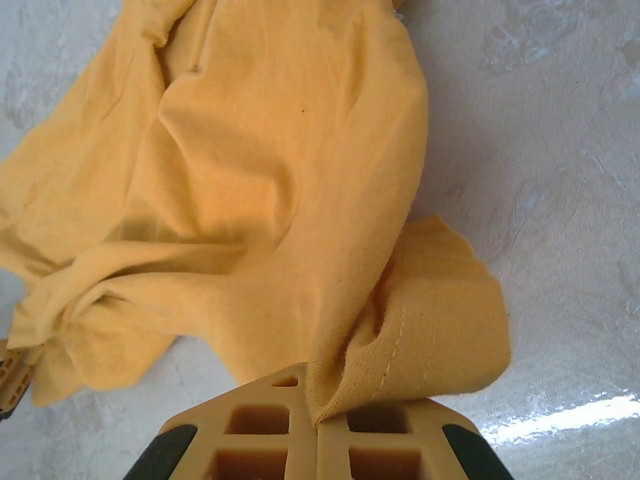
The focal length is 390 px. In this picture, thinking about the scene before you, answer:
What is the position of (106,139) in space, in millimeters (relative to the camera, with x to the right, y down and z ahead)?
(-185, -86, 343)

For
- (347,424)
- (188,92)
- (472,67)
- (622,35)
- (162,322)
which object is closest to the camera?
(347,424)

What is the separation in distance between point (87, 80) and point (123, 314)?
20.7cm

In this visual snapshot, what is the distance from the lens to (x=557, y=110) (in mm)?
167

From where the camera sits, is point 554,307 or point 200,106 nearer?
point 554,307

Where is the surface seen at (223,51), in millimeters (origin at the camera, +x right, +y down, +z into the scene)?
(-55, -109, 230)

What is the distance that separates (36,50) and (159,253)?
0.323 m

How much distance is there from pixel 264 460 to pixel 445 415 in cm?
3.1

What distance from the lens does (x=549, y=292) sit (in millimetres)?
173

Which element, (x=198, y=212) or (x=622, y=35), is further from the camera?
(x=198, y=212)

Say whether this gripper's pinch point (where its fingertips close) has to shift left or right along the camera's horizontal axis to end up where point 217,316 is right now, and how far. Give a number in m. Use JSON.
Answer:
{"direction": "left", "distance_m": 0.055}

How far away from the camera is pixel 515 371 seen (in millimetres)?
183

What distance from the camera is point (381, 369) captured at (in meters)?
0.065

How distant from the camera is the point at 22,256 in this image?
424mm

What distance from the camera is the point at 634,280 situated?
157 mm

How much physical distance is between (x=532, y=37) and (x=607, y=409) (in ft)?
0.532

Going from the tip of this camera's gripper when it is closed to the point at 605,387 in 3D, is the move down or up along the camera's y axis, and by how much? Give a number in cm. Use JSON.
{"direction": "down", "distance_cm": 2.9}

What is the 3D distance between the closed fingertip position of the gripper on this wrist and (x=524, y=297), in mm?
127

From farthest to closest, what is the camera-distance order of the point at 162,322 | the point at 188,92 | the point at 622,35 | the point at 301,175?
the point at 162,322, the point at 188,92, the point at 301,175, the point at 622,35

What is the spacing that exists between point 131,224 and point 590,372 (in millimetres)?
293

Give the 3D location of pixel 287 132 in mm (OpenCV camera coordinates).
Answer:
(-17, -60, 225)

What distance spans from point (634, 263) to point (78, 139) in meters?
0.418

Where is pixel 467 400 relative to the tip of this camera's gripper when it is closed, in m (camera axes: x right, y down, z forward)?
(0.074, 0.048, 0.103)

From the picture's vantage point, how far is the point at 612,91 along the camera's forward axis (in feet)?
0.513

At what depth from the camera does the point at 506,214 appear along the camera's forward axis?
181 mm

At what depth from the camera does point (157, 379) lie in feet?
1.106
